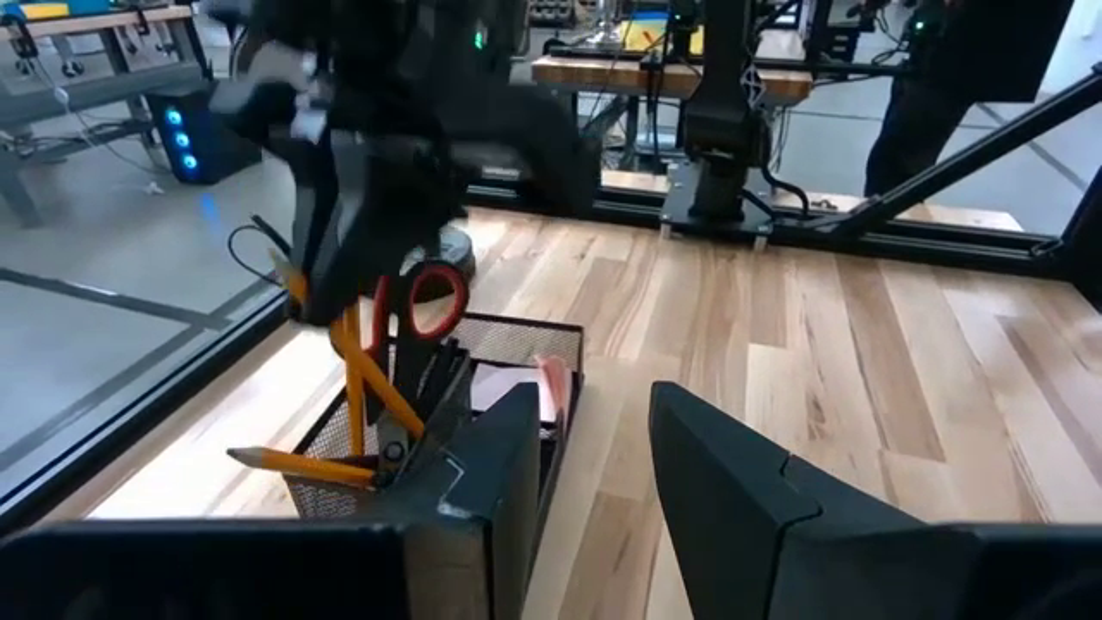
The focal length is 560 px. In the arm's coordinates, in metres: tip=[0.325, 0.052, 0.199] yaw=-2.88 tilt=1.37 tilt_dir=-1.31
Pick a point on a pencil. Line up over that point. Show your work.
Pencil: pixel (353, 352)
Where the gripper would land: below the image
Offset right in the image ≈ -0.101 m
Offset up in the image ≈ 0.121 m
Image right, in the arm's axes = (cos(yaw), sin(yaw)) = (cos(-2.88), sin(-2.88)) = (-0.966, -0.259)
Image up, in the arm's axes = (-sin(yaw), cos(yaw)) = (0.259, -0.966)
Move = offset right × image right + offset up × image up = -0.101 × (-0.966, -0.259) + 0.121 × (0.259, -0.966) = (0.129, -0.091) m
Goal = tip + move = (0.325, 0.052) + (0.129, -0.091) = (0.454, -0.039) m
Length of the move = √(0.129² + (-0.091)²) = 0.158 m
Lined up before the move (within 0.02 m)? 0.158 ≥ 0.02, so no
